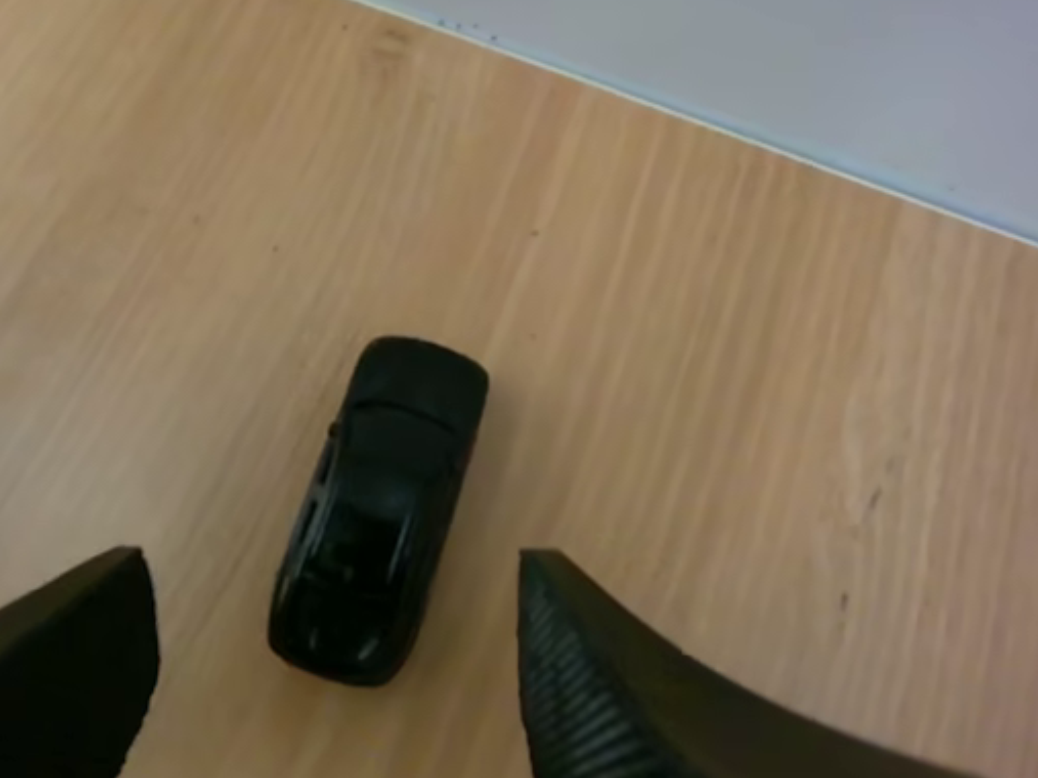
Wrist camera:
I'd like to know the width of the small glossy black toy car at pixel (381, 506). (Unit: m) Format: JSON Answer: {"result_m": 0.027}
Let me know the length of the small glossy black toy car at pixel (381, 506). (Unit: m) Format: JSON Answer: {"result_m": 0.066}
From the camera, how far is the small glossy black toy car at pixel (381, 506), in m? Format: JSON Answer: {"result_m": 0.145}
